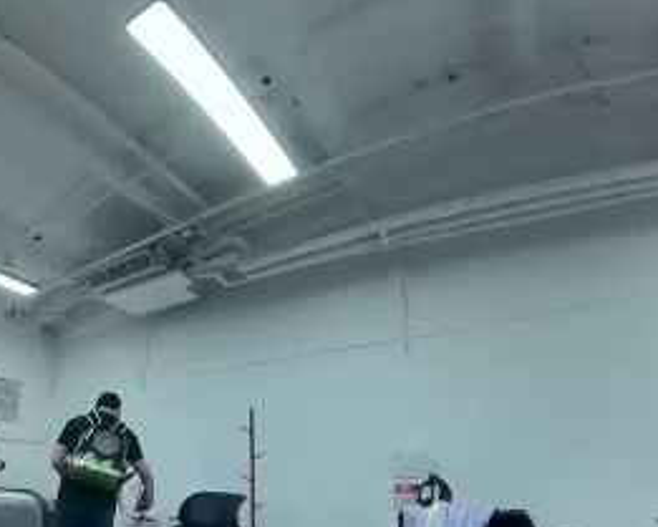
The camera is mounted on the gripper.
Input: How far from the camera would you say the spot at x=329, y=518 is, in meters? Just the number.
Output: 2.391
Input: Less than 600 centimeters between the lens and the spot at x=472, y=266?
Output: yes
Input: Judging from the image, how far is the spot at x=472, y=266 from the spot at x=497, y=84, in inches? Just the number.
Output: 53.8
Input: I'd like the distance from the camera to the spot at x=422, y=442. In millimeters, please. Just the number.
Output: 2501
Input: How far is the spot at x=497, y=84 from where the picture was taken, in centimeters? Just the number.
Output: 295.0
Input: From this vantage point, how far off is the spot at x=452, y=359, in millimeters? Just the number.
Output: 2707
